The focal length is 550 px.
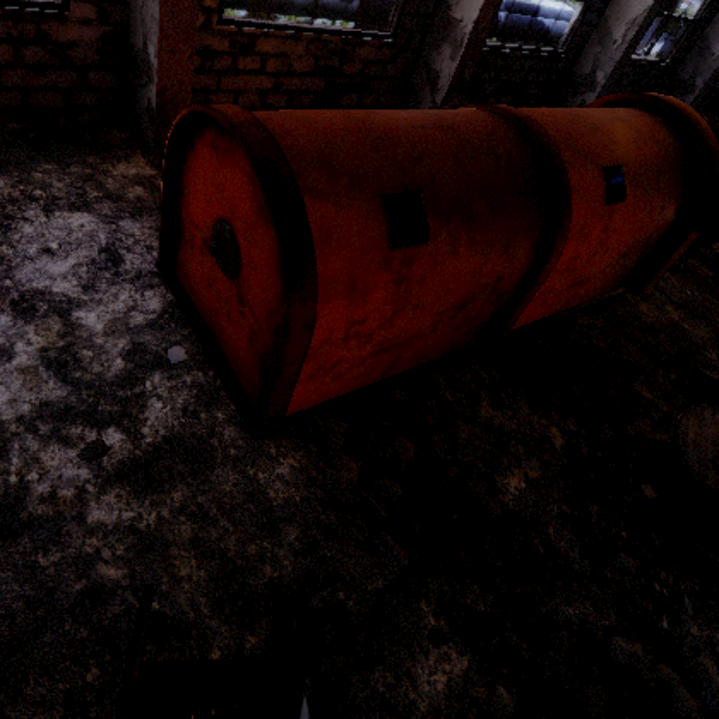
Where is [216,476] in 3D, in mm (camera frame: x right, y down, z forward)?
(-1119, 913, 4411)

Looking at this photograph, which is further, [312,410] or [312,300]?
[312,410]

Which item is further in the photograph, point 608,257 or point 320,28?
point 320,28

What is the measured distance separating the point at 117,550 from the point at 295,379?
1663mm

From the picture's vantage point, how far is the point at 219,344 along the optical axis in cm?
506

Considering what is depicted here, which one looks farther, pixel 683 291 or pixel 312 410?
pixel 683 291

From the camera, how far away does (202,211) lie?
4.52m

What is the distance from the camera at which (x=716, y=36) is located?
493 inches

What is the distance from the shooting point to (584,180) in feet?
17.7

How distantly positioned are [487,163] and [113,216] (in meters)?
3.86

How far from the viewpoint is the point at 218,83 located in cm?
708

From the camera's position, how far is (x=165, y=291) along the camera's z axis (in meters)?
5.39

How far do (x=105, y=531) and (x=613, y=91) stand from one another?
45.4 feet

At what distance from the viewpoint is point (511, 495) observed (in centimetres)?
509

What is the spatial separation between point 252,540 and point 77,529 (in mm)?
1176

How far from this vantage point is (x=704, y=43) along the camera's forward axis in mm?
12752

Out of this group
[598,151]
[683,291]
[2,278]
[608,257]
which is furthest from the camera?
[683,291]

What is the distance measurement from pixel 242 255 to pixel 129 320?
155 centimetres

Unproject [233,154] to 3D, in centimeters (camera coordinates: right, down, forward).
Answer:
(-89, -146, 384)

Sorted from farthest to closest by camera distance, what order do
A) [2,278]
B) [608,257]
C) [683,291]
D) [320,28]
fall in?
[683,291] > [320,28] > [608,257] > [2,278]

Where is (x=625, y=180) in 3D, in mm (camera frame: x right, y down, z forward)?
(2934, -1973, 5835)

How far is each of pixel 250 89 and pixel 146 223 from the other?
2.83 m

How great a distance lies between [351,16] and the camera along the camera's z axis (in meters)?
10.9
